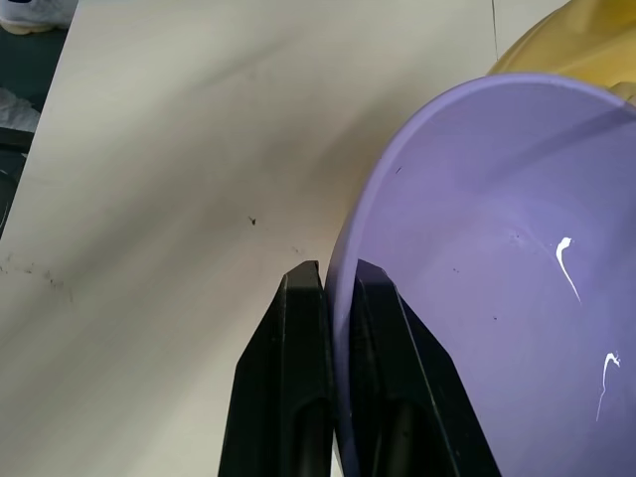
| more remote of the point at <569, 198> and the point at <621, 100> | the point at <569, 198> |
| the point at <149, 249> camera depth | 229 millimeters |
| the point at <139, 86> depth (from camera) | 256 millimeters |
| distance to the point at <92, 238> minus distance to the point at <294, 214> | -37 millimeters |
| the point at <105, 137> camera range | 240 millimeters |
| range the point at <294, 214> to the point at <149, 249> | 92 millimeters |
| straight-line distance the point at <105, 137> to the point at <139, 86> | 43 millimeters |
